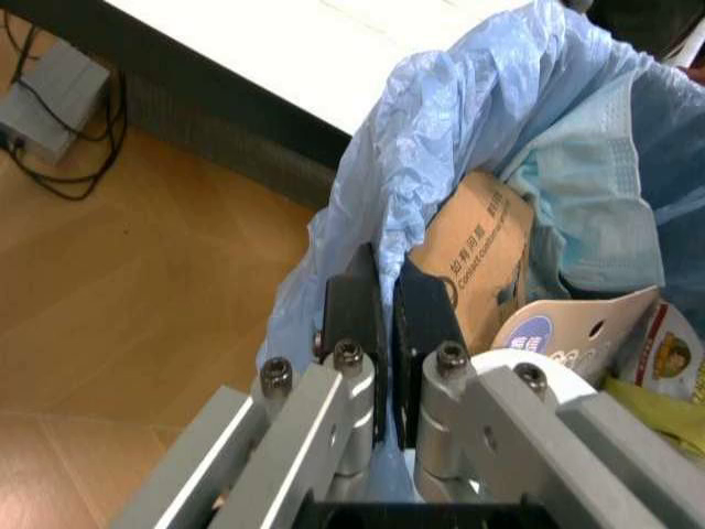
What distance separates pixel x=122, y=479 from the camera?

It's 708 mm away.

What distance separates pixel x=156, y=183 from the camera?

It's 964 mm away.

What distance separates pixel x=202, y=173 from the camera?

It's 1047 mm away.

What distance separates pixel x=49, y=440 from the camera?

It's 674 mm away.

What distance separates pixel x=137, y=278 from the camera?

It's 855 mm away.

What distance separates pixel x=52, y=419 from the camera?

It's 687 mm away.

